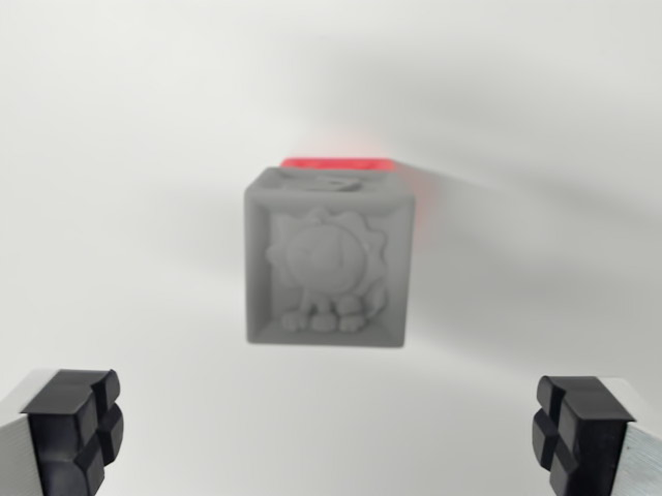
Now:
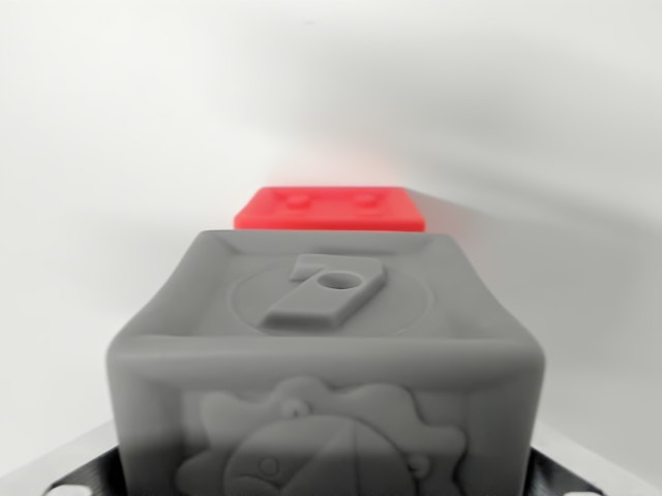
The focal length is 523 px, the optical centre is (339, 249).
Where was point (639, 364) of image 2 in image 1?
[566, 293]
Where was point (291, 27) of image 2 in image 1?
[309, 42]
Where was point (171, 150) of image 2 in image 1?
[221, 130]
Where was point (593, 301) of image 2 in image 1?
[529, 245]
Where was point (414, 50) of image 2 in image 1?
[397, 59]
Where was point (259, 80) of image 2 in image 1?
[286, 80]
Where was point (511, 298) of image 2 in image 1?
[469, 242]
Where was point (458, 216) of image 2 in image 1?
[430, 180]
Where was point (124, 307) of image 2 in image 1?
[184, 247]
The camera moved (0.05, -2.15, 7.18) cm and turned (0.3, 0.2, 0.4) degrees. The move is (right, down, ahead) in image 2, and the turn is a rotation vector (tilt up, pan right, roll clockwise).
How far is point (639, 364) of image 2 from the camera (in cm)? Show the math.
Match in image 1: (566, 293)
Lens distortion: small
Without the rotation = (566, 293) rotated by (-0.3, -0.2, -0.4) degrees = (564, 294)
Shift in x = 564 - 639 = -75 px
Pixels from centre = 564 - 339 = 225 px
Depth = (focal length × move right - pixels from centre × move ahead) / shift = (523 × 0.05 - 225 × 7.18) / (-75) = (26.15 - 1615.5) / (-75) = -1589.35 / (-75) = 21.2 cm
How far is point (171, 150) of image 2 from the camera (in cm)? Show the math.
Match in image 1: (221, 130)
Lens distortion: small
Without the rotation = (221, 130) rotated by (-0.3, -0.2, -0.4) degrees = (218, 134)
Shift in x = 218 - 171 = 47 px
Pixels from centre = 218 - 339 = -121 px
Depth = (focal length × move right - pixels from centre × move ahead) / shift = (523 × 0.05 - (-121) × 7.18) / 47 = (26.15 - (-868.78)) / 47 = 894.93 / 47 = 19.0 cm
